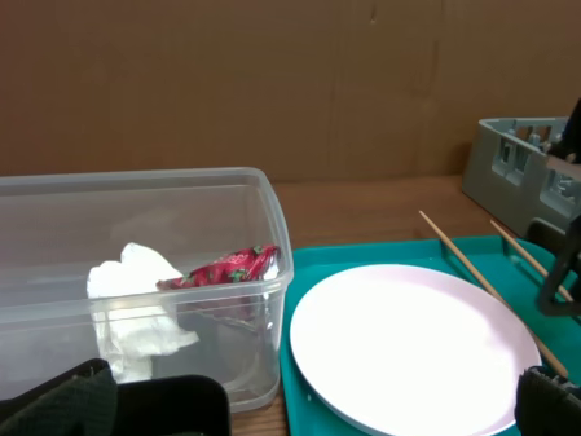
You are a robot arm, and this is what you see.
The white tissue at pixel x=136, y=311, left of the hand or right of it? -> Left
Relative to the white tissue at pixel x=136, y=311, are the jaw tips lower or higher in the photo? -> Lower
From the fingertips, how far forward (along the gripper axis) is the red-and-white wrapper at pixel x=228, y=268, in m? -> 0.166 meters
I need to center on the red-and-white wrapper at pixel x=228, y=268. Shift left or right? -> Left
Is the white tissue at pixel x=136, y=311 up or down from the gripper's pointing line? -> Down
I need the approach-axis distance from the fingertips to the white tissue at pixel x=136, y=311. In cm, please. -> 11.2 centimeters
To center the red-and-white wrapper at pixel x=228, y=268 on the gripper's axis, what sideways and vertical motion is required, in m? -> 0.059 meters to the left, then 0.068 meters down
